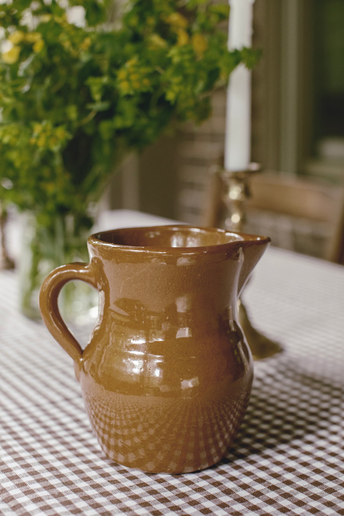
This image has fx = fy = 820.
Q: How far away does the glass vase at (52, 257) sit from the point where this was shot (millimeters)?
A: It's about 929 millimeters away.
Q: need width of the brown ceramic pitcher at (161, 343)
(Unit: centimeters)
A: roughly 17.3 centimeters
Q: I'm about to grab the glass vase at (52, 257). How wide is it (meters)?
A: Just about 0.082 meters.
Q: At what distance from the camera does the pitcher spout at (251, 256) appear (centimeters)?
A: Approximately 60.6 centimeters.
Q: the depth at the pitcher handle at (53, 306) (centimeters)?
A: I'd estimate 62.2 centimeters.
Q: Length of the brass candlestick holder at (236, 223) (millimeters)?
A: around 190 millimeters
